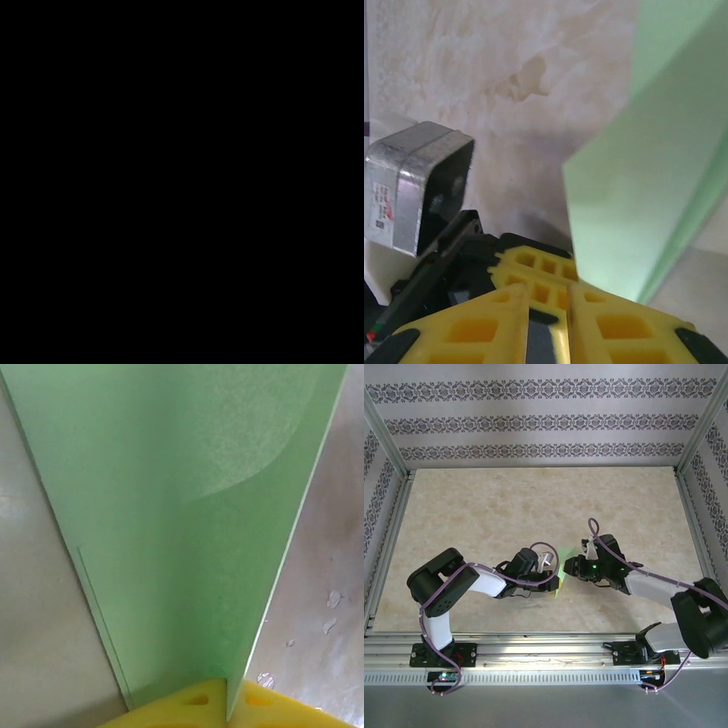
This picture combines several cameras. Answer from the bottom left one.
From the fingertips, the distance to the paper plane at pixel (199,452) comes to 58 millimetres.
